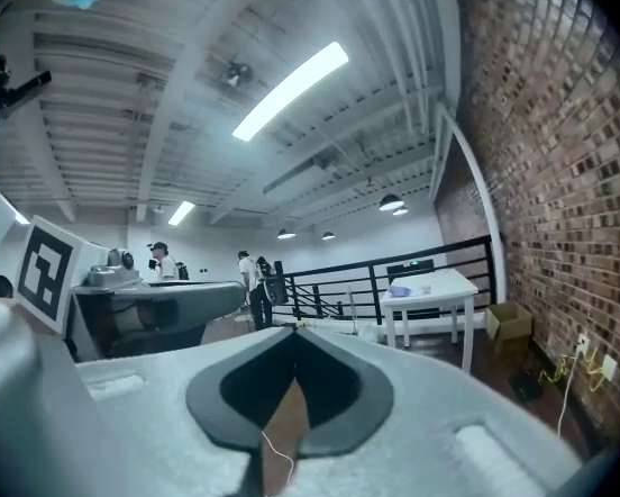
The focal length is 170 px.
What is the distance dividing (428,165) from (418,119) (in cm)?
262.4

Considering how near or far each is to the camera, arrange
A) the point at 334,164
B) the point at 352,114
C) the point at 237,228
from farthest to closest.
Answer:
the point at 237,228 → the point at 334,164 → the point at 352,114

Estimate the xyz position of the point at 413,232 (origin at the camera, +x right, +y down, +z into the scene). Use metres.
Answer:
(3.964, -0.595, 5.988)

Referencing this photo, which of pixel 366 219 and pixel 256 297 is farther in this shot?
pixel 366 219

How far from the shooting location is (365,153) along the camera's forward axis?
269.2 cm

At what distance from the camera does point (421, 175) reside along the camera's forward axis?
4.556m

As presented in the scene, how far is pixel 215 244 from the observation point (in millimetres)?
4483

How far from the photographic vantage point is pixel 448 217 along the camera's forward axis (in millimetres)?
3817

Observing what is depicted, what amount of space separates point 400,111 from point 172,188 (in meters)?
4.289

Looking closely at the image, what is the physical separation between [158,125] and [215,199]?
2.715 m

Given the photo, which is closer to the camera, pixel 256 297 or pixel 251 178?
pixel 256 297

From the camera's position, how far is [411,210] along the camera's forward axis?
19.589ft

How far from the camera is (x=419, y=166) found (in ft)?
13.105

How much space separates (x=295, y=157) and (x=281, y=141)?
357 millimetres

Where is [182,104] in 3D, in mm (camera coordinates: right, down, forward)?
(-1347, -1564, 1185)

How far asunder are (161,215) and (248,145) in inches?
119.15

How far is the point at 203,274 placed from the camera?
408.5cm

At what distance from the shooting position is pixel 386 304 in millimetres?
1031

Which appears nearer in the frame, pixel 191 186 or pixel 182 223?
pixel 191 186

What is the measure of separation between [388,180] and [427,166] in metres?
1.198

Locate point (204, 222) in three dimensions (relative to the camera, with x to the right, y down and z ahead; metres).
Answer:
(-2.986, -0.745, 4.289)

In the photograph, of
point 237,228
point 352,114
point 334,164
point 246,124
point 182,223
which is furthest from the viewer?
point 237,228

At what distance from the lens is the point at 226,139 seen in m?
1.984
